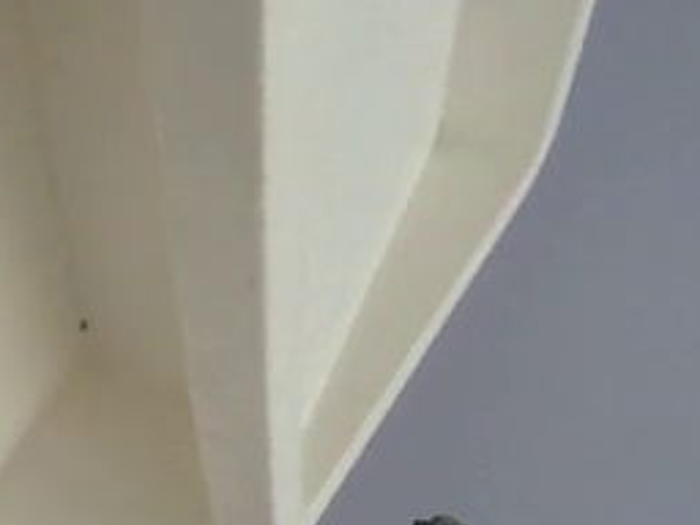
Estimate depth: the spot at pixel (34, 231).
Approximately 28.3 cm

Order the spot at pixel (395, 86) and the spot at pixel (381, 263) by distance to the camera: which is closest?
The spot at pixel (395, 86)

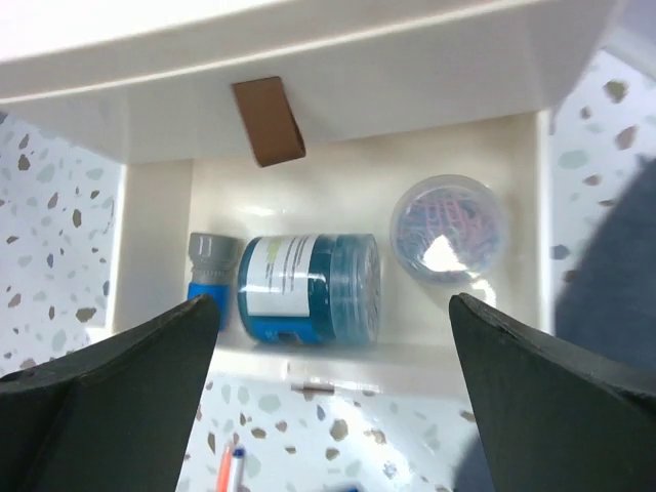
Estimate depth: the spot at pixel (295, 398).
Approximately 35.3 cm

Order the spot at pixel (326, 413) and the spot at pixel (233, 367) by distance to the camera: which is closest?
The spot at pixel (233, 367)

